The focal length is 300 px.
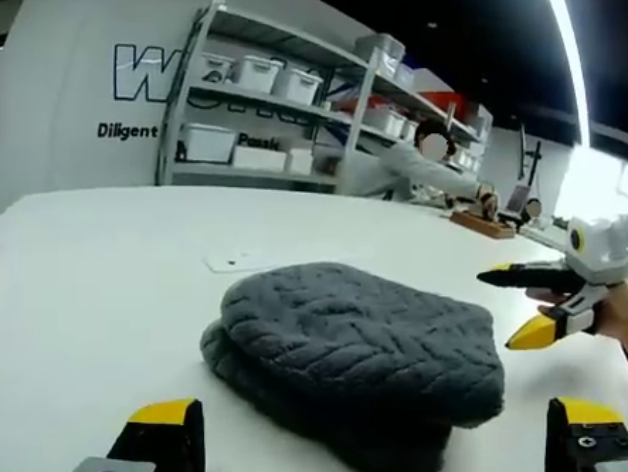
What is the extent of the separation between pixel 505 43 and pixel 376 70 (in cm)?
177.4

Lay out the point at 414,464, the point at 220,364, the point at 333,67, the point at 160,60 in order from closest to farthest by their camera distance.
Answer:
the point at 414,464, the point at 220,364, the point at 160,60, the point at 333,67

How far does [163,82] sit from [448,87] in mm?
4334

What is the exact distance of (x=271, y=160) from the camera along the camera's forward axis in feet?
8.194

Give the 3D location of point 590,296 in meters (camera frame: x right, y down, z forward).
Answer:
(0.274, 0.054, 0.201)

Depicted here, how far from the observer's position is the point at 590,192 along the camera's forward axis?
3.761 meters

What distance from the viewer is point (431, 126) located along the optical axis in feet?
5.374

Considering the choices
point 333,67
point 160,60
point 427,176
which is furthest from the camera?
point 333,67

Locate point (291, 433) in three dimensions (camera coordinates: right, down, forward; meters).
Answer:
(-0.019, 0.117, 0.154)

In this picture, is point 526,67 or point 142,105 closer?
point 142,105

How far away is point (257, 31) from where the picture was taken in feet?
6.460

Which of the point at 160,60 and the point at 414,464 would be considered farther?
the point at 160,60

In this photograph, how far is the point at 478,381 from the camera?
11.5cm

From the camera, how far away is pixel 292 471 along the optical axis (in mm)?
126

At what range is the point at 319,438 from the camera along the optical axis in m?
0.152

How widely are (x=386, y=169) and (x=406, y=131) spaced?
1.727 metres

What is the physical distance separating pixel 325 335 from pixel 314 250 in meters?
0.330

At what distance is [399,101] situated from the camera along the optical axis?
339.8 centimetres

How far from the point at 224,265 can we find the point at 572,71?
3566 mm

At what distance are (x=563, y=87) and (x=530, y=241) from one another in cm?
328.7

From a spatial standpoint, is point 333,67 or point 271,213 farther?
point 333,67

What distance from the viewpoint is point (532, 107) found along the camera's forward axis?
3924 mm

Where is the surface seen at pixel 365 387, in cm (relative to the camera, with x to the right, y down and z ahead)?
(2.3, 7.5, 13.4)
